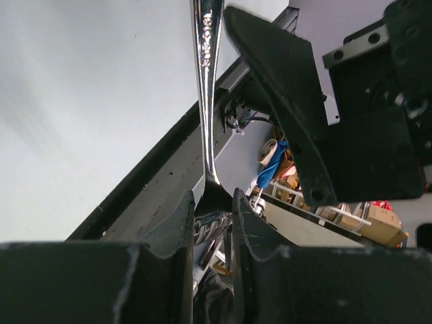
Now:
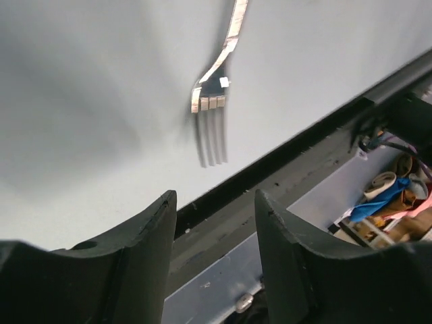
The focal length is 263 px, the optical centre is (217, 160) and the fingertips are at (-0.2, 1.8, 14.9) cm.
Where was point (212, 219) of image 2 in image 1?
[123, 218]
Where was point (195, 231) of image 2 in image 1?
[111, 232]
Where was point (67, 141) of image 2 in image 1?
out of view
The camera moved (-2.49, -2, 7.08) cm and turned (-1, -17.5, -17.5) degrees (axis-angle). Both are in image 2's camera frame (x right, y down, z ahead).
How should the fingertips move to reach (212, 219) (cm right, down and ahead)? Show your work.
Same point in image 1: (123, 218)
Lens distortion: small
Corrected for the turn = (123, 218) rotated by (1, 17.5, 17.5) degrees = (195, 193)
Shift in y = 193 - 219 = -26 px
Pixels from centre = 193 - 160 = 33 px
Depth = (focal length * move down - pixels from centre * move ahead) / shift = (263 * (-2) - 33 * 7.08) / (-26) = (-526 - 233.64) / (-26) = -759.64 / (-26) = 29.2 cm
Right of the camera = (x - centre x) * depth / focal length = (212 - 217) * 29.2 / 263 = -0.6 cm
Down from the camera = (y - centre y) * depth / focal length = (219 - 160) * 29.2 / 263 = 6.6 cm
Offset = (right, down, depth) - fingertips = (-0.6, 6.6, 29.2) - (-0.2, 1.8, 14.9) = (-0.4, 4.8, 14.3) cm
Would closing now pinch that exact spot? no
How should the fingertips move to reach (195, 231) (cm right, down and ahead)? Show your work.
Same point in image 1: (111, 232)
Lens distortion: small
Corrected for the turn = (111, 232) rotated by (1, 17.5, 17.5) degrees = (181, 201)
Shift in y = 201 - 231 = -30 px
Pixels from centre = 201 - 160 = 41 px
Depth = (focal length * move down - pixels from centre * move ahead) / shift = (263 * (-2) - 41 * 7.08) / (-30) = (-526 - 290.28) / (-30) = -816.28 / (-30) = 27.2 cm
Right of the camera = (x - centre x) * depth / focal length = (195 - 217) * 27.2 / 263 = -2.3 cm
Down from the camera = (y - centre y) * depth / focal length = (231 - 160) * 27.2 / 263 = 7.3 cm
Offset = (right, down, depth) - fingertips = (-2.3, 7.3, 27.2) - (-0.2, 1.8, 14.9) = (-2.1, 5.5, 12.3) cm
Would closing now pinch that exact spot? no
